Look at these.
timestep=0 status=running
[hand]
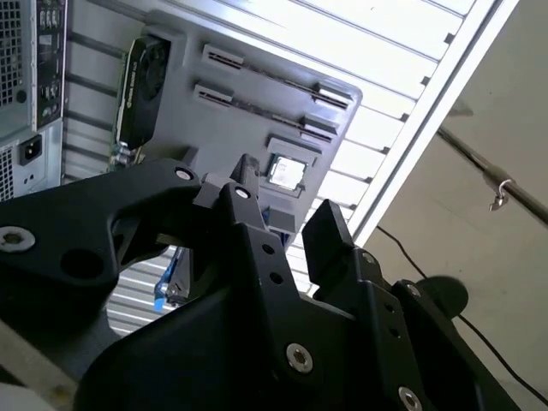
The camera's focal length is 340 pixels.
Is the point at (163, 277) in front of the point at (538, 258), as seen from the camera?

Yep.

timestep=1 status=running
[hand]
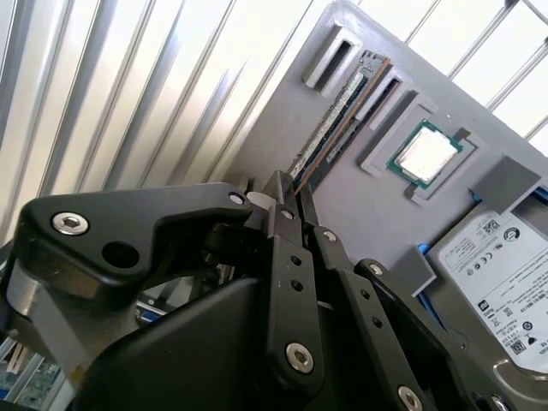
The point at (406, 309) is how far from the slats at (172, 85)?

19 cm.

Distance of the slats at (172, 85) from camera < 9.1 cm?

Nope.

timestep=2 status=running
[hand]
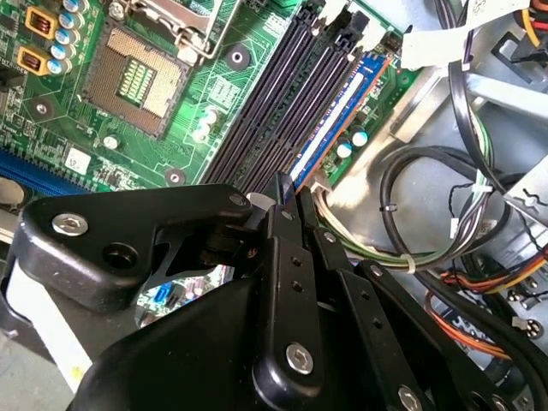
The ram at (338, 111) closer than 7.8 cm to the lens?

Nope.

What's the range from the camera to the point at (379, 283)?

11 cm.

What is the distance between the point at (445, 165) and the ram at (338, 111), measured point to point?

9 cm.

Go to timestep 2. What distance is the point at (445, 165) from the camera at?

21 cm.

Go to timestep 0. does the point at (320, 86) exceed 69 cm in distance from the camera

Nope.

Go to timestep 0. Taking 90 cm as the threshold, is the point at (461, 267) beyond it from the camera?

Yep.

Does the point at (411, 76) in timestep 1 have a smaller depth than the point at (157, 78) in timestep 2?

Nope.

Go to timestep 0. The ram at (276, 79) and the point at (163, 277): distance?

21 cm.

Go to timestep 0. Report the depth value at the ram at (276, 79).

33 cm.

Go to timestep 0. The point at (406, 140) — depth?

37 cm.

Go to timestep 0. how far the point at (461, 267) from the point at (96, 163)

158 cm.

